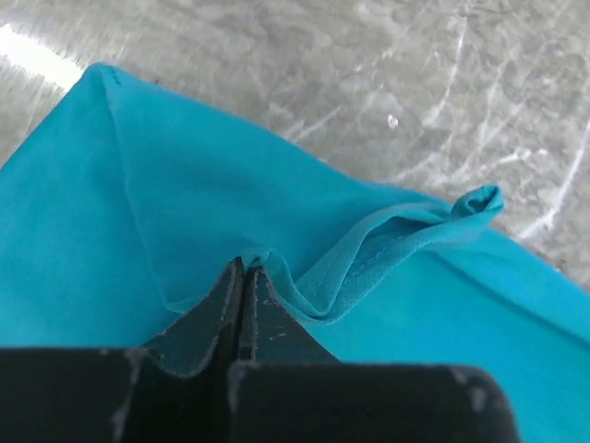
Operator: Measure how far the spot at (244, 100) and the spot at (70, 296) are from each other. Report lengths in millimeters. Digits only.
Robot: 122
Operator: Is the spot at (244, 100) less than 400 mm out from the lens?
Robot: yes
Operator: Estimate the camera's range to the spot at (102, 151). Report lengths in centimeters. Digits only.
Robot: 19.3
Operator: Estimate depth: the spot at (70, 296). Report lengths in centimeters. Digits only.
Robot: 19.6
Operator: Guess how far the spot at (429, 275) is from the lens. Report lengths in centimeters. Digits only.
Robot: 27.3
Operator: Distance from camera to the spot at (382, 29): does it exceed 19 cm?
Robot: yes
